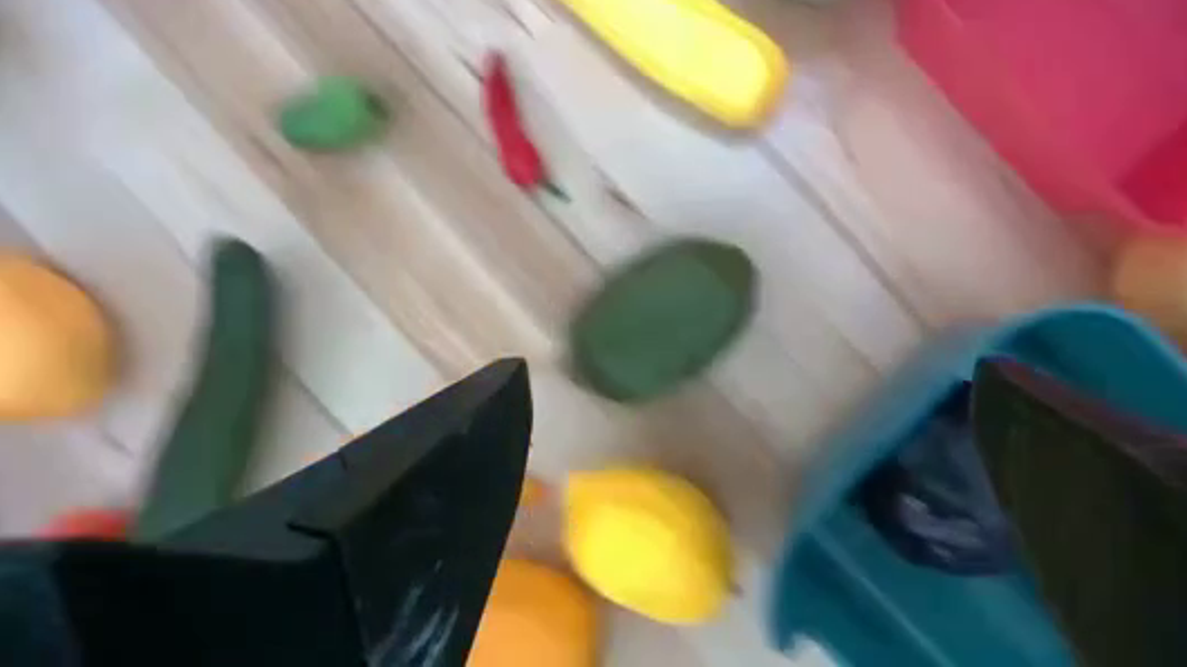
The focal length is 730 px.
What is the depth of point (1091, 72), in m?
0.278
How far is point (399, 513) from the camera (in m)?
0.068
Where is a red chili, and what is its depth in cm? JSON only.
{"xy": [525, 164], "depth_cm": 27.9}
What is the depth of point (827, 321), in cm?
28.8
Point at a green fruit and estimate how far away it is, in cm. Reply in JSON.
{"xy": [664, 318], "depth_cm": 25.1}
